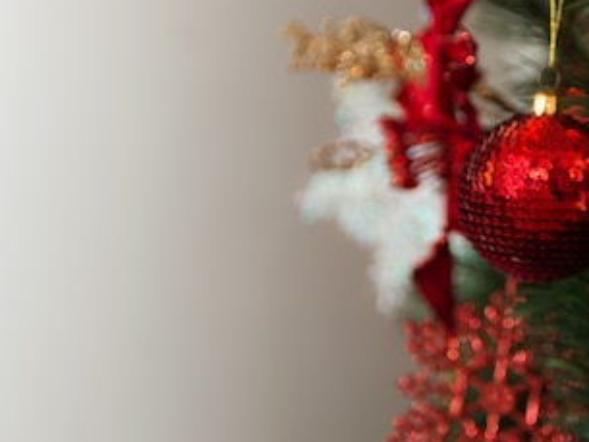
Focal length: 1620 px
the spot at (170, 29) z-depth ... 94.2 centimeters
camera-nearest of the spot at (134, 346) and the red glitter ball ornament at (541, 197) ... the red glitter ball ornament at (541, 197)
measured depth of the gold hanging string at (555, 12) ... 64.3 centimeters
